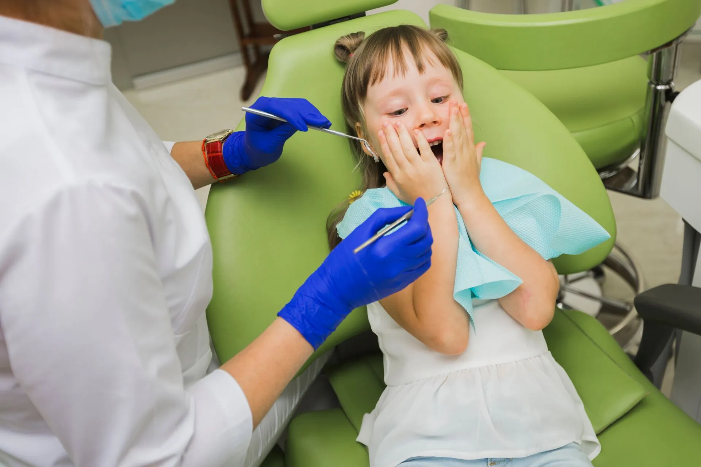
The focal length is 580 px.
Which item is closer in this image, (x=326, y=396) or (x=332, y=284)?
(x=332, y=284)

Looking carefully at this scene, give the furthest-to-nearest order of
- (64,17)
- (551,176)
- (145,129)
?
(551,176)
(145,129)
(64,17)

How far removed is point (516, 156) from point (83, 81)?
82 centimetres

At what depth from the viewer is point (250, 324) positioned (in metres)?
1.05

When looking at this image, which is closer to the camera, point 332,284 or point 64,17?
point 64,17

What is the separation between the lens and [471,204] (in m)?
1.01

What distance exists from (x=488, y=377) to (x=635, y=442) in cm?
27

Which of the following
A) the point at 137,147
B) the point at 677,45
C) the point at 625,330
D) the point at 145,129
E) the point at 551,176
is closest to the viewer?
the point at 137,147

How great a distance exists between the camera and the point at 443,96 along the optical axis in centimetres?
107

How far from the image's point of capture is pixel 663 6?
4.16 ft

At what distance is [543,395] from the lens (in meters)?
0.93

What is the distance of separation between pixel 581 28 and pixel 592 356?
2.35 ft

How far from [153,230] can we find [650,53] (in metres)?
1.24

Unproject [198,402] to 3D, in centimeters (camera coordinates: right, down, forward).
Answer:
(-20, 22, 75)

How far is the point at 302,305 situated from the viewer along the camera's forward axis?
2.69 ft

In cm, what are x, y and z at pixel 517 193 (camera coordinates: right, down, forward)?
(31, -7, 106)

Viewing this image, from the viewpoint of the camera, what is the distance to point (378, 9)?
220 cm

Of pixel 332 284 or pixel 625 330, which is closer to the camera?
pixel 332 284

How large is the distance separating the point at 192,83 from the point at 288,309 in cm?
324

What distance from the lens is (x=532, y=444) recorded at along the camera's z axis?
0.90 meters

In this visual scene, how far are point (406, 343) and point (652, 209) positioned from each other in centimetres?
165

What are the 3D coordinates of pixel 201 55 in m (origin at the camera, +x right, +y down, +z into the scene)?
(-0.98, -1.18, 3.81)

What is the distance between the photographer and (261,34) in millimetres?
3424
